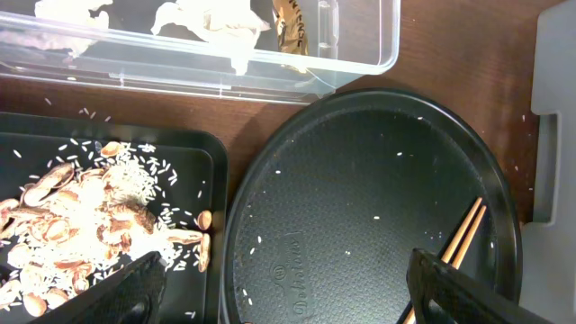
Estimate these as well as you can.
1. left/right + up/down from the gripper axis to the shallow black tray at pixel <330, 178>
Right: 4.6 centimeters, then down: 8.1 centimeters
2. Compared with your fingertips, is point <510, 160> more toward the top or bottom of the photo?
Top
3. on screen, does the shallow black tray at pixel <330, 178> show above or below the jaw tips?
Above
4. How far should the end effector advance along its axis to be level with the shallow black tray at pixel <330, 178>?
Approx. 20.4 centimeters
